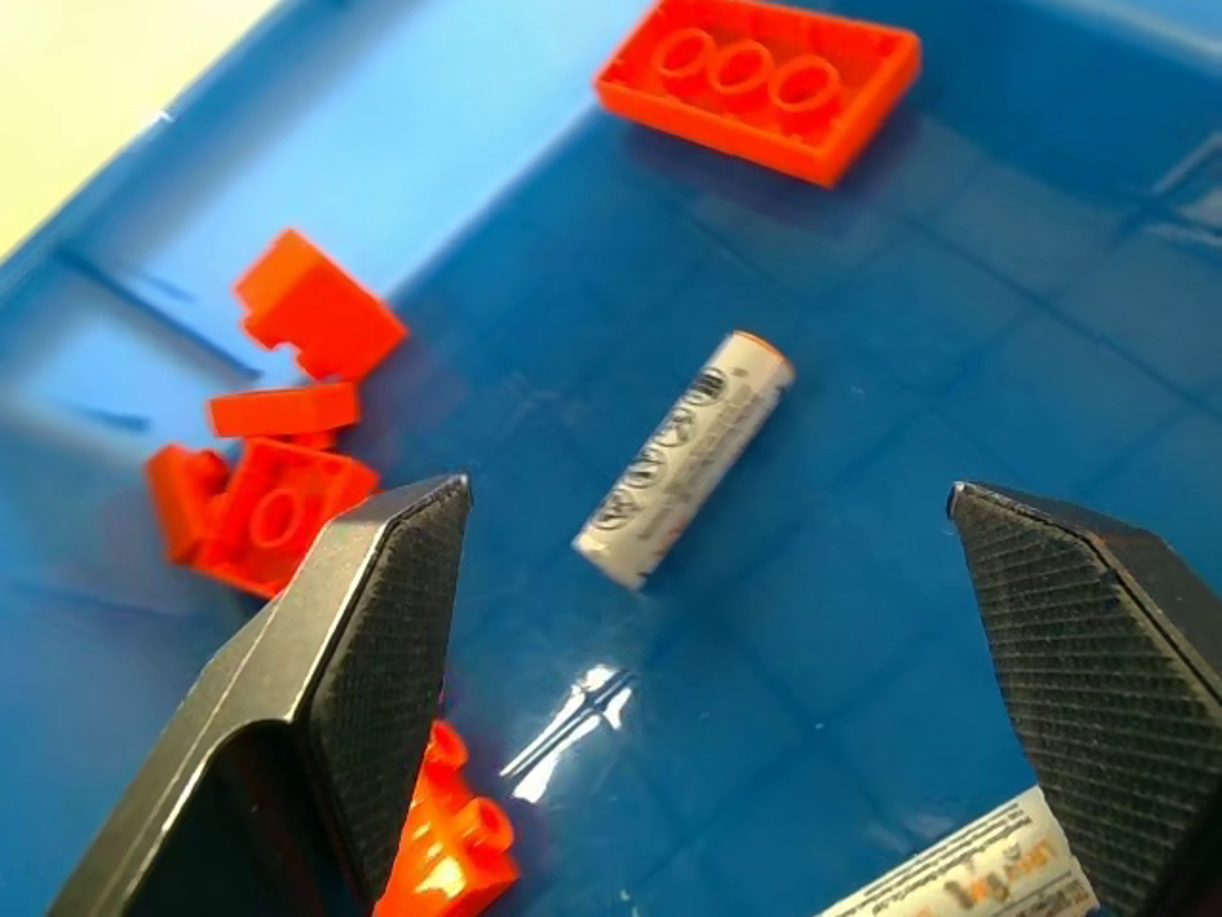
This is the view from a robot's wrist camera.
the battery seen at x=732, y=396 actual length ... 5 centimeters.
